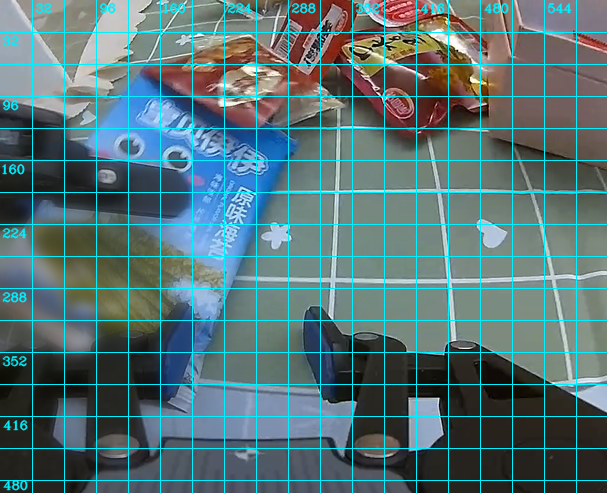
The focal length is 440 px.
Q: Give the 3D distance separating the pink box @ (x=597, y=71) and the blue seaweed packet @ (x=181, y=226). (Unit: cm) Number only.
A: 20.7
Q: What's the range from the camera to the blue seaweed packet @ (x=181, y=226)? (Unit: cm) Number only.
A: 17.4
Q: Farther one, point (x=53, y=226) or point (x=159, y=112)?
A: point (x=159, y=112)
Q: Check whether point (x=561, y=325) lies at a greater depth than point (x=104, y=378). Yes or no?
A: yes
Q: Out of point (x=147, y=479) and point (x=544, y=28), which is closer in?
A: point (x=147, y=479)
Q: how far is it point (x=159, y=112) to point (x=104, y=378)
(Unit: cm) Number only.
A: 14.2
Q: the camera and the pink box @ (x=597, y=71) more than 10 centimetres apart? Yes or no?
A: yes
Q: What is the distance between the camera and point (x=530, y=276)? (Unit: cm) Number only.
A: 17.8
